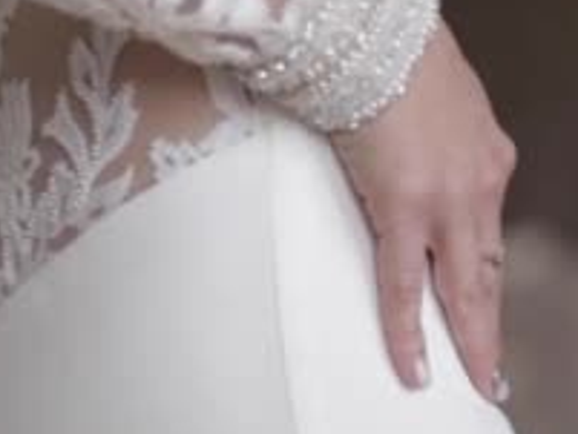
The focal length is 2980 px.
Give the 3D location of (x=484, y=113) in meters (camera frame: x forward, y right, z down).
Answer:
(1.04, 0.07, -0.04)

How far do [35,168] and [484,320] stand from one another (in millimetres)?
165

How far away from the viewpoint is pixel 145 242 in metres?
1.01

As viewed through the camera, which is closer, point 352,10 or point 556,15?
point 352,10

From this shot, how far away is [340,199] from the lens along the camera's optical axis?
1.02 metres

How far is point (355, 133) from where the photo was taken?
39.7 inches

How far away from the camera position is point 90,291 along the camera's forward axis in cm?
102

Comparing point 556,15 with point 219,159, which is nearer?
point 219,159

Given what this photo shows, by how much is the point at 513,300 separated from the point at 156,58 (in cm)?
251

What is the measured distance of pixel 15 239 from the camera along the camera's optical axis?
1.05 metres

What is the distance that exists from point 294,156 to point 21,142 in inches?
4.1

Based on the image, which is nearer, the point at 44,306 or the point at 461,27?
the point at 44,306

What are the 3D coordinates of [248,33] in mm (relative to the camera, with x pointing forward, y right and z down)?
(973, -13, -60)

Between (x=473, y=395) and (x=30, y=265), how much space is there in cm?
16

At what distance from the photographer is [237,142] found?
1.01 meters

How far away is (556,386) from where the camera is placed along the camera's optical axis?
11.3 feet

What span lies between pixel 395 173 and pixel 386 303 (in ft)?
0.15

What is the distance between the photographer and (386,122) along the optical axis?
101cm

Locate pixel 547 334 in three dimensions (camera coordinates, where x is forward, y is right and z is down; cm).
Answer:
(346, 30, 14)

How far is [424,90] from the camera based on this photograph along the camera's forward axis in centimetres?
101

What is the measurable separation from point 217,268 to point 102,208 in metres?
0.05
